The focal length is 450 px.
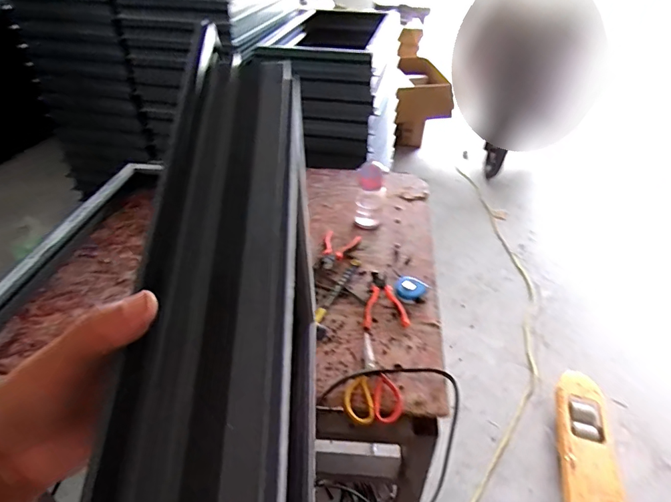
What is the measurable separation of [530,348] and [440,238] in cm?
71.4

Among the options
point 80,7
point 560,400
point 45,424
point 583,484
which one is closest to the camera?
point 45,424

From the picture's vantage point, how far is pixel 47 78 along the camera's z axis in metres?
2.158

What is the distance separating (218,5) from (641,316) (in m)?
2.214

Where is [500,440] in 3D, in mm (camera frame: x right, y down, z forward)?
(582, 669, 1568)

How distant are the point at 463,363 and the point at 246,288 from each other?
1.734 metres

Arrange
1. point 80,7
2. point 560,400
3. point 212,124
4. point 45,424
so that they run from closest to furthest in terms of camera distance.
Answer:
point 45,424
point 212,124
point 560,400
point 80,7

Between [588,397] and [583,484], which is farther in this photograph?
[588,397]

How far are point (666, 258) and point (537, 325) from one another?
2.973ft

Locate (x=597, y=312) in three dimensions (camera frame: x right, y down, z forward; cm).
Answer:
(119.3, 28.2, 203.2)

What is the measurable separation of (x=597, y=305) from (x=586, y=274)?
219 millimetres

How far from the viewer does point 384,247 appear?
3.984 ft

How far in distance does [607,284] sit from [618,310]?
18.8 centimetres

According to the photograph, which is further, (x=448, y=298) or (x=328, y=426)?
(x=448, y=298)

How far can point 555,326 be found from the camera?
6.490ft

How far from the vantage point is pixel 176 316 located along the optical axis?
252 mm

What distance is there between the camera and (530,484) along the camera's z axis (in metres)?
1.448

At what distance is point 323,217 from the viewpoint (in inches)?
53.21

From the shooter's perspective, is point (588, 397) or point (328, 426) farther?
point (588, 397)

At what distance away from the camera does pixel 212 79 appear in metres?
0.360

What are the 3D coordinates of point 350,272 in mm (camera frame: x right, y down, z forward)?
(38, 53, 1119)

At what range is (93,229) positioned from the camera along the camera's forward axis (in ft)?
3.971

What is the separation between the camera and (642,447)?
5.016 feet
